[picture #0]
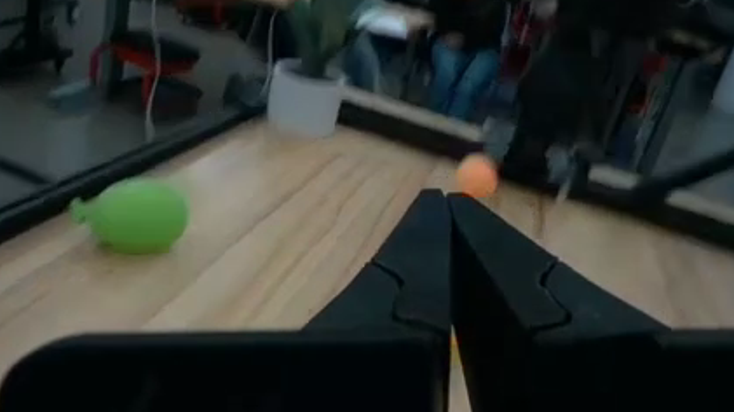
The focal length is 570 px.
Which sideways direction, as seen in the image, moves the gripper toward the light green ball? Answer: Left
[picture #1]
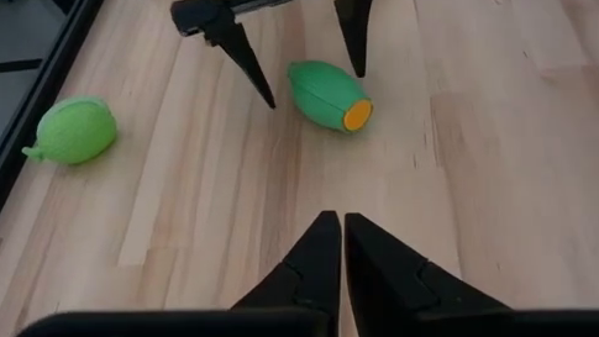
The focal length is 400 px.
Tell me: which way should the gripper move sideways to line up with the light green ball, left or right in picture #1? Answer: Left
